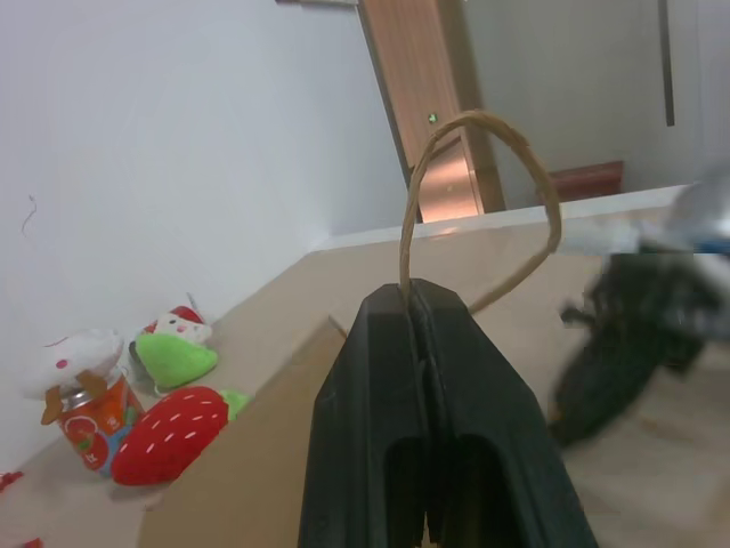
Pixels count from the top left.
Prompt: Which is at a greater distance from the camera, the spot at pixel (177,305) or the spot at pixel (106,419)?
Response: the spot at pixel (177,305)

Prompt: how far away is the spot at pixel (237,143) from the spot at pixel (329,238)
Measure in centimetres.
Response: 28.8 cm

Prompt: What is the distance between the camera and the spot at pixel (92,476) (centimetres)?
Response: 44.5 cm

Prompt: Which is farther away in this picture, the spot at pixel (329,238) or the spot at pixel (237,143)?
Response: the spot at pixel (329,238)

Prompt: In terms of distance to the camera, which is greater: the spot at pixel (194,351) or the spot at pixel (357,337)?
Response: the spot at pixel (194,351)

